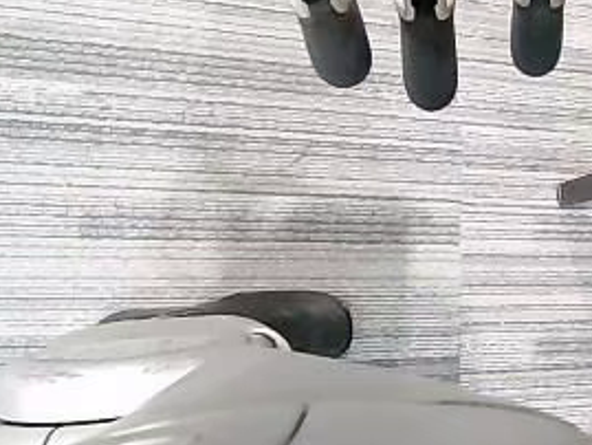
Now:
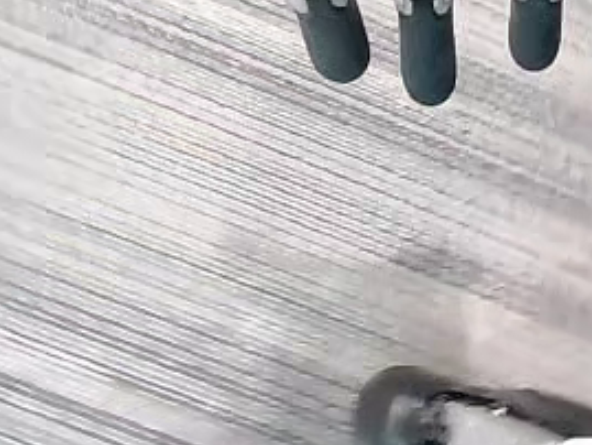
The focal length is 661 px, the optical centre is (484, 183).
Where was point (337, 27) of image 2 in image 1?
on the gripper
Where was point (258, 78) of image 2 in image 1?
out of view
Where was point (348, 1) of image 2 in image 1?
on the gripper
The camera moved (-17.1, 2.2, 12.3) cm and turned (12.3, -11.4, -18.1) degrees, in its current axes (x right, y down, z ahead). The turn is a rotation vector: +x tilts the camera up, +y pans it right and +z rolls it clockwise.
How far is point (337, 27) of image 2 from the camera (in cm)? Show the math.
In image 1: it moves with the camera, so can't triangulate
Depth ≈ 15.5 cm
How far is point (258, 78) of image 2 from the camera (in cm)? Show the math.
In image 1: out of view, so can't triangulate
Depth ≈ 44.1 cm
